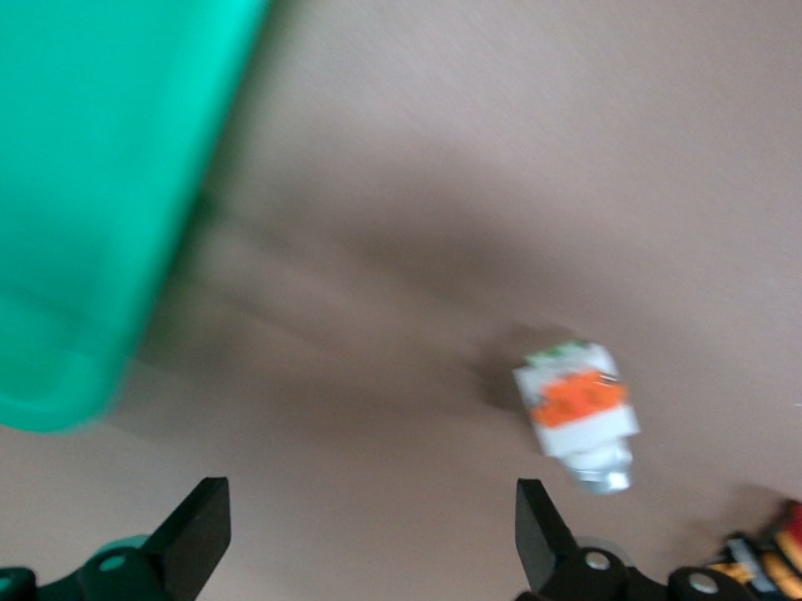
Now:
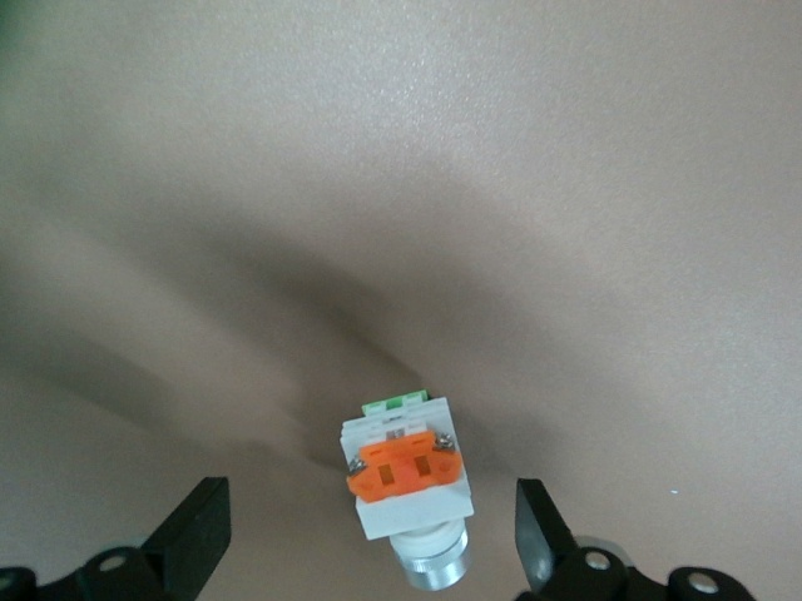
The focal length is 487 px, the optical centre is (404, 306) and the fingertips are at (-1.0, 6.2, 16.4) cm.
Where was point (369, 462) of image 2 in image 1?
[545, 397]
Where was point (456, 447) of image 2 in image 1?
[614, 381]
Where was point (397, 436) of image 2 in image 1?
[565, 375]
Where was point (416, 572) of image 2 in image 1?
[587, 481]
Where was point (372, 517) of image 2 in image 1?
[553, 438]
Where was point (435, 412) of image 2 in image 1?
[590, 355]
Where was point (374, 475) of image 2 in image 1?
[551, 406]
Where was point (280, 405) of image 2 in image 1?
[457, 362]
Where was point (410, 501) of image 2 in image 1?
[583, 425]
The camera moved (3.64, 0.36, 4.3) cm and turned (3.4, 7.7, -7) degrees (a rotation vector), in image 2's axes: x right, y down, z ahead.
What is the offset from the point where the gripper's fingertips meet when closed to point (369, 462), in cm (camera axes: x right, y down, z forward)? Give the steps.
Match in image 1: (545, 397)
Lens distortion: small
With the camera's turn undone = (545, 397) rotated by (-3.4, -7.7, 7) degrees = (464, 437)
Disparity in x = 464 − 369 = 95 px
Pixels from centre = 464 − 404 = 60 px
Depth = (focal length × move right − pixels from centre × move ahead) / disparity = (487 × 3.64 − 60 × 4.3) / 95 = (1772.68 − 258) / 95 = 1514.68 / 95 = 15.9 cm
Right of the camera = (x − centre x) × depth / focal length = (369 − 404) × 15.9 / 487 = -1.1 cm
Down from the camera = (y − centre y) × depth / focal length = (462 − 306) × 15.9 / 487 = 5.1 cm
Offset = (right, down, depth) − fingertips = (-1.1, 5.1, 15.9) − (-1.0, 6.2, 16.4) = (-0.1, -1.1, -0.5) cm
Between the fingers? maybe
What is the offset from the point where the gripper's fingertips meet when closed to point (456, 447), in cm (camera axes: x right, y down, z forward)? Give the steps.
Match in image 1: (614, 381)
Lens distortion: small
With the camera's turn undone = (614, 381) rotated by (-3.4, -7.7, 7) degrees = (531, 427)
Disparity in x = 531 − 456 = 75 px
Pixels from centre = 531 − 404 = 127 px
Depth = (focal length × move right − pixels from centre × move ahead) / disparity = (487 × 3.64 − 127 × 4.3) / 75 = (1772.68 − 546.1) / 75 = 1226.58 / 75 = 16.4 cm
Right of the camera = (x − centre x) × depth / focal length = (456 − 404) × 16.4 / 487 = 1.8 cm
Down from the camera = (y − centre y) × depth / focal length = (447 − 306) × 16.4 / 487 = 4.7 cm
Offset = (right, down, depth) − fingertips = (1.8, 4.7, 16.4) − (-1.0, 6.2, 16.4) = (2.8, -1.5, 0.0) cm
Between the fingers? maybe
